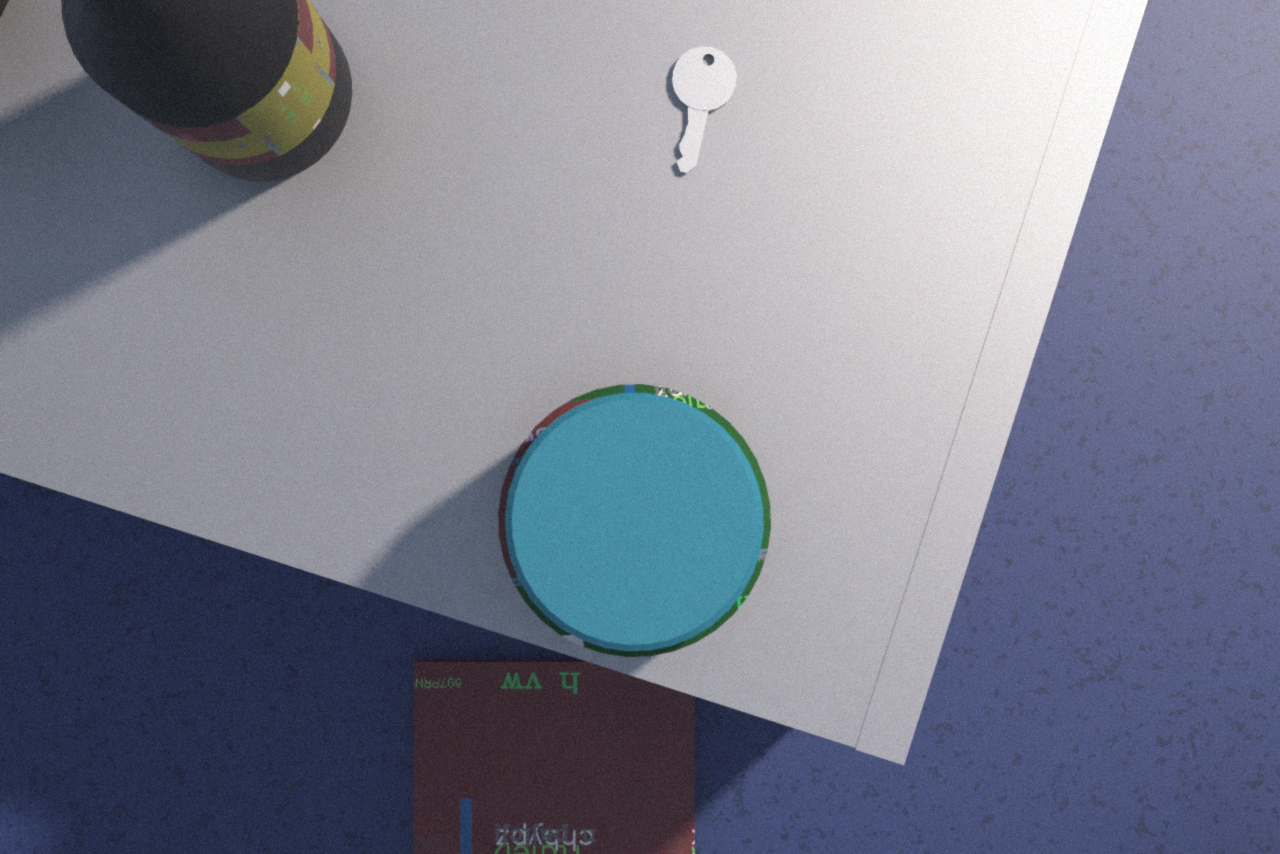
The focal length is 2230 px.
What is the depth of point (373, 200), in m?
0.732
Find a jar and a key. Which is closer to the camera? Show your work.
Jar: at (634, 520), depth ≈ 63.5 cm
Key: at (700, 95), depth ≈ 72.9 cm
Compare the depths: 63.5 < 72.9
Answer: jar
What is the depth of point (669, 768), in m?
0.970
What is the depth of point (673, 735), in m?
0.970
